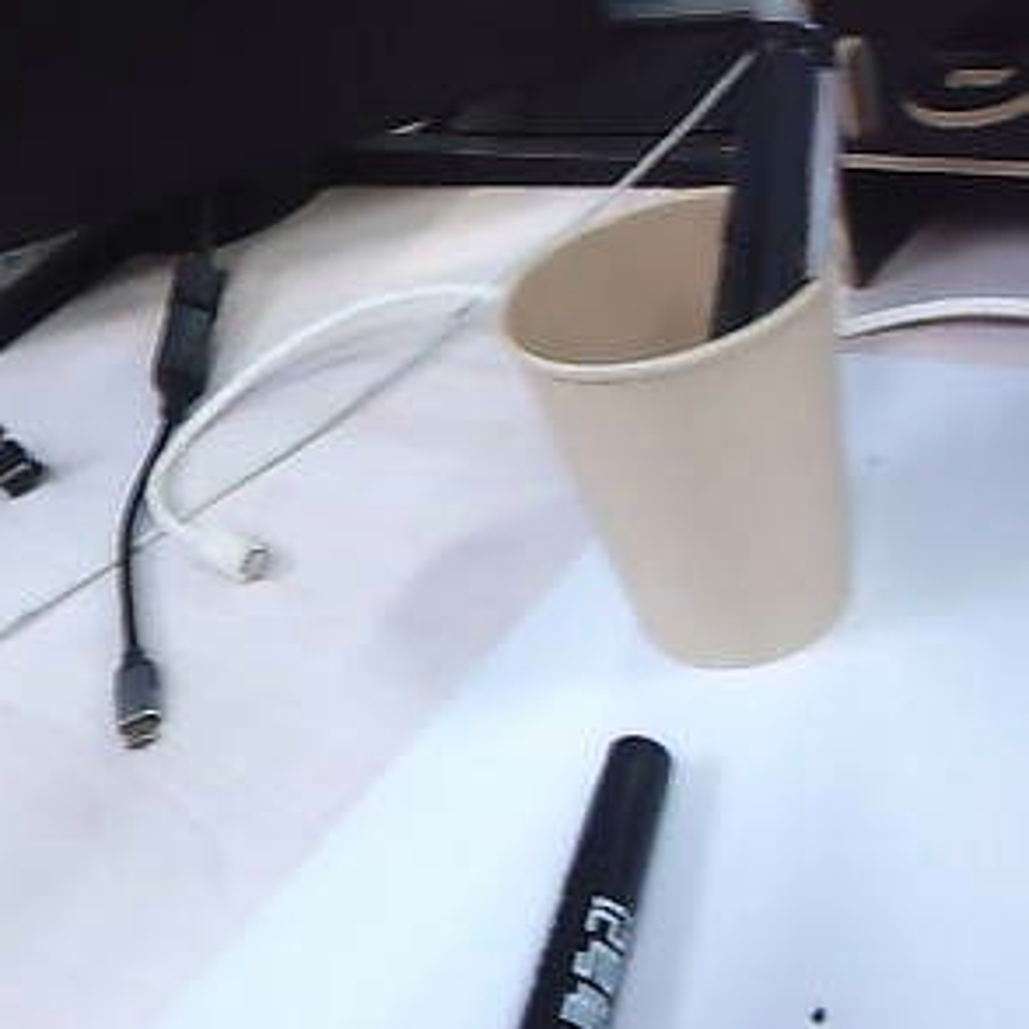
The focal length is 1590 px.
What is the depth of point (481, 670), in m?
0.407
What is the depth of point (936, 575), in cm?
38.0
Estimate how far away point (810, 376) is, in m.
0.330
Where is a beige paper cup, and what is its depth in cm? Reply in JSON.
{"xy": [701, 453], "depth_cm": 33.4}
